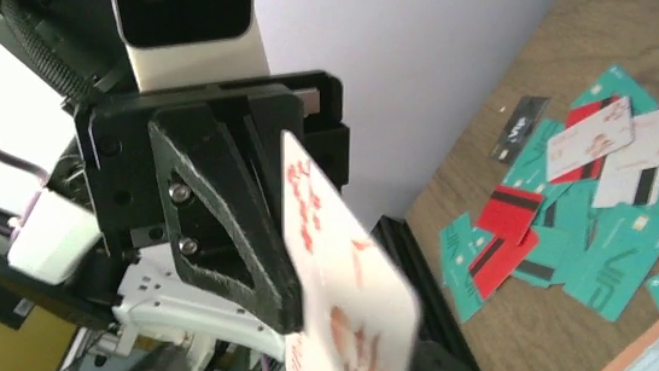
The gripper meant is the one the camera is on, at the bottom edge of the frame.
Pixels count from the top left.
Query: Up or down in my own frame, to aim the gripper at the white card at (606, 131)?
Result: down
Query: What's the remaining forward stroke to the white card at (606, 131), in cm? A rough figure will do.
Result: 34 centimeters
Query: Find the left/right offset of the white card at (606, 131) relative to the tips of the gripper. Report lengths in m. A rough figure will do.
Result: 0.28 meters to the right
